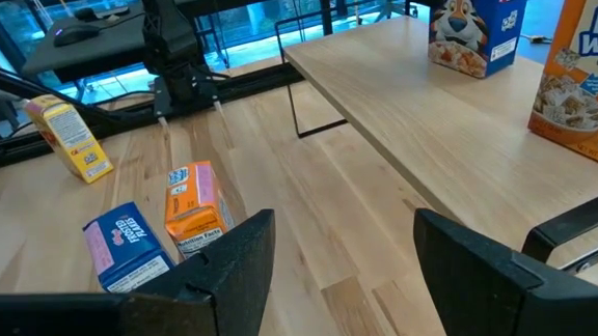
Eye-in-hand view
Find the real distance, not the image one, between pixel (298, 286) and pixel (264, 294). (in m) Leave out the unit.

0.259

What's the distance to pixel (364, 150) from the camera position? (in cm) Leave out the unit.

49.5

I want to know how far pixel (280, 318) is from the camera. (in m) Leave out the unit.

0.315

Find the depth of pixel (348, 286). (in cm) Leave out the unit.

32.8

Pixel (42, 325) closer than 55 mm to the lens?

Yes

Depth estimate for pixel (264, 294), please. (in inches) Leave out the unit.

3.7

